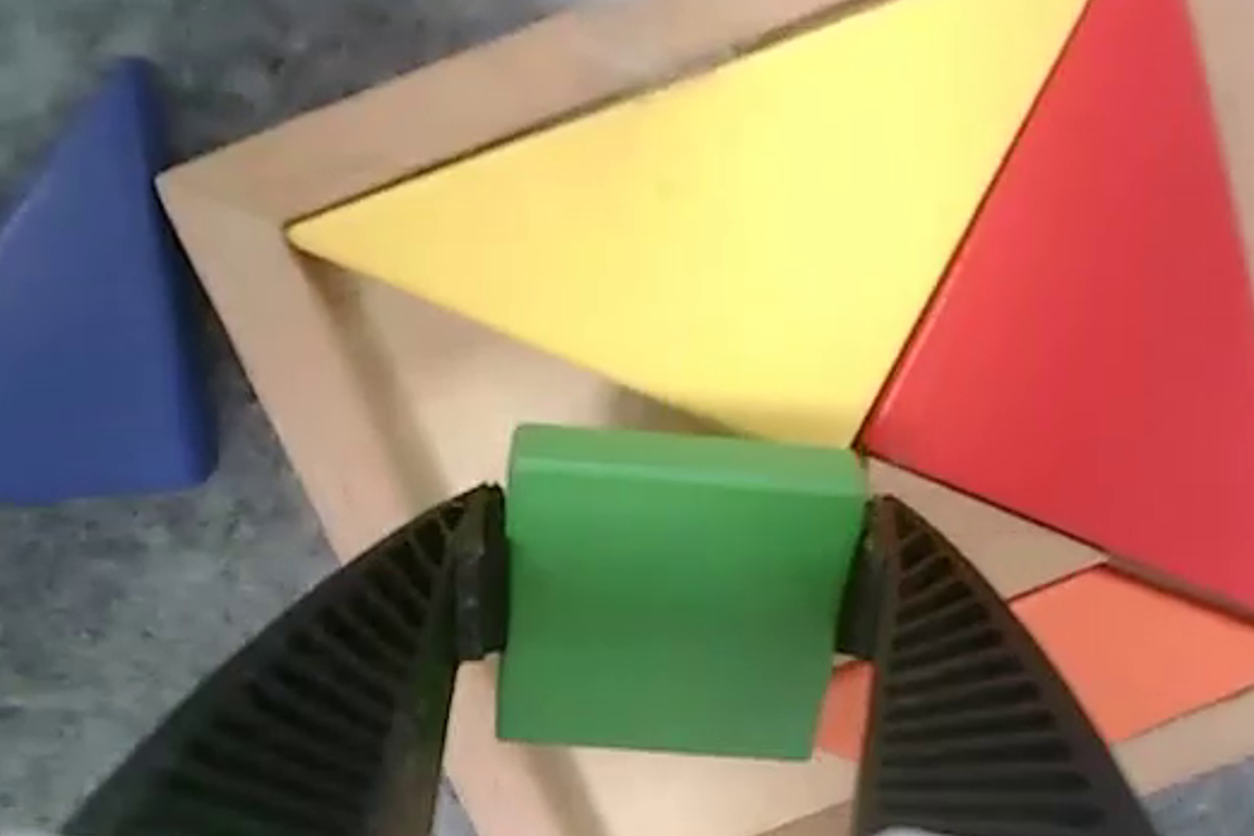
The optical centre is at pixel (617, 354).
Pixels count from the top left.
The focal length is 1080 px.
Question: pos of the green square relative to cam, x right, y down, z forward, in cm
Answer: (0.7, 2.2, 11.3)

